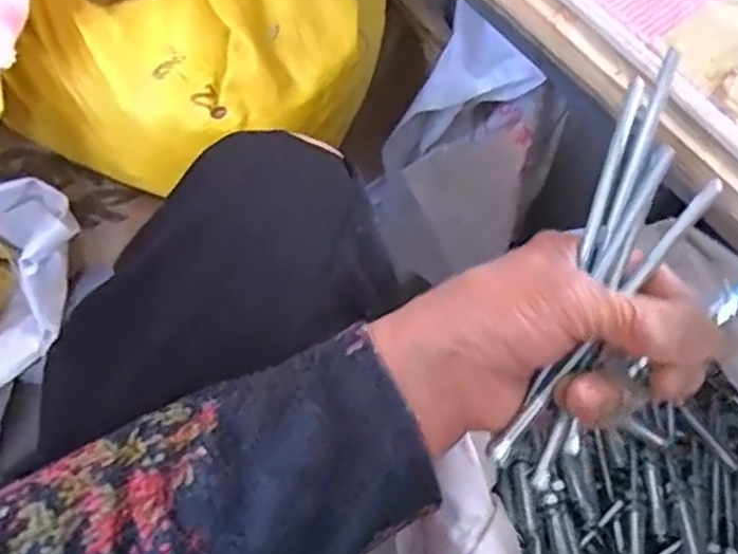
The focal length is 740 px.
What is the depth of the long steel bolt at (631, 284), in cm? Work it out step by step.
Opposite edges: (722, 183), (491, 460)
Real size ≈ 14.8 cm
Size in the image = √((722 - 491)² + (460 - 183)²) = 361 px
Distance from the camera = focal length × real size / size in the image = 740 × 14.8 / 361 = 30.3 cm
